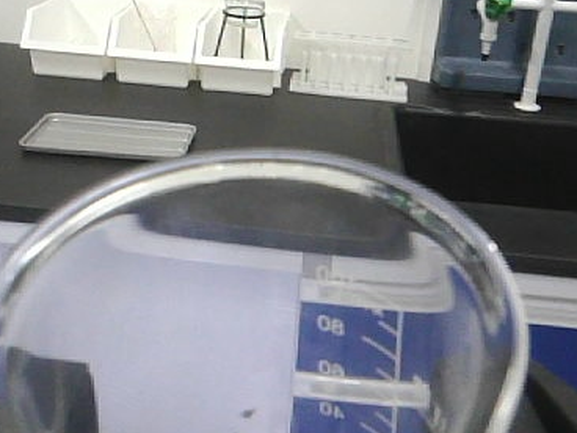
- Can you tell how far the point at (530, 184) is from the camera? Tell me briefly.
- About 144 centimeters.
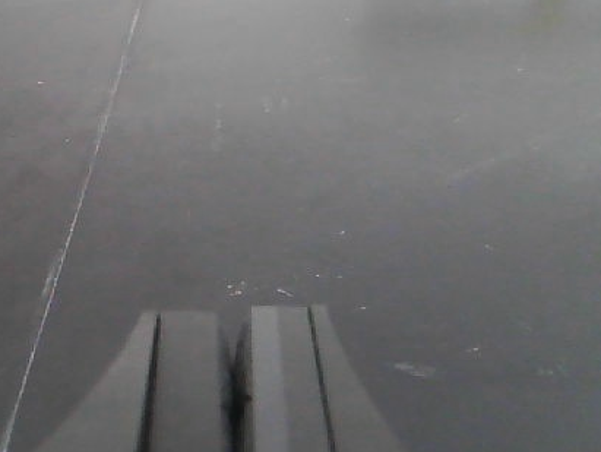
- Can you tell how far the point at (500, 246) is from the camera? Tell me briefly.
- About 34 centimeters.
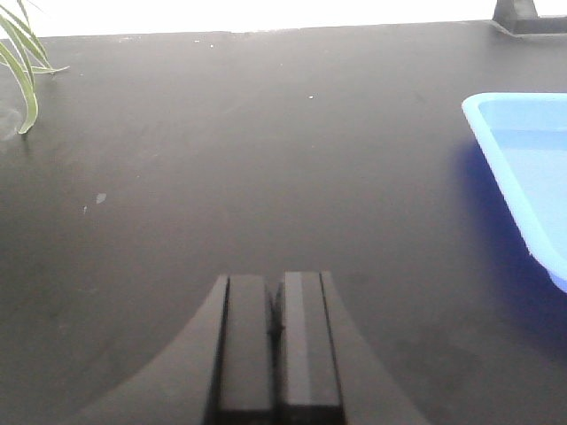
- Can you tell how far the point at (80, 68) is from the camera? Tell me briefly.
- About 65 centimeters.
